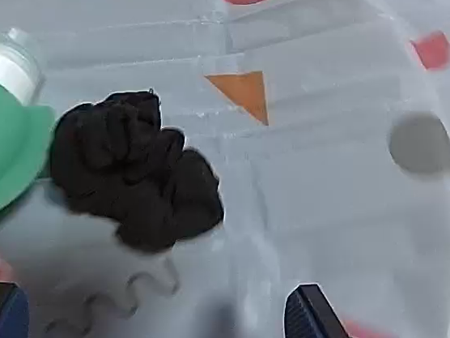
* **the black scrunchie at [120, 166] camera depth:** 17.2 centimetres.
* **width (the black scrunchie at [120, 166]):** 4.7 centimetres.
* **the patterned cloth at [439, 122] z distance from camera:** 18.6 centimetres.
